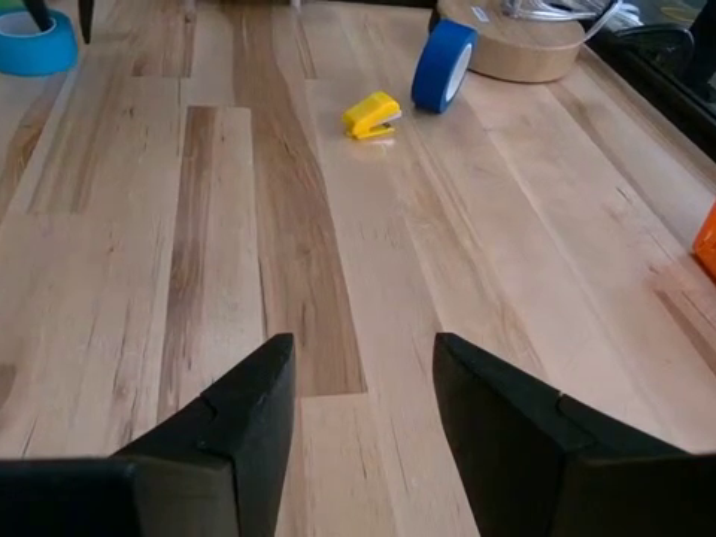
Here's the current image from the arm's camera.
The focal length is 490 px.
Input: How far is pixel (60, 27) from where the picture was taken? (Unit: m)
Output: 0.335 meters
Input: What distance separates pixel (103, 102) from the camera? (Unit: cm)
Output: 32.5 centimeters
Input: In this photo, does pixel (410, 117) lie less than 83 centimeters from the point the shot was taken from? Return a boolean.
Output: True
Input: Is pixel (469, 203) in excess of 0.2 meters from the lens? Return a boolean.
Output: True
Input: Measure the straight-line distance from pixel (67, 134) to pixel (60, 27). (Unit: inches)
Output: 4.0 inches
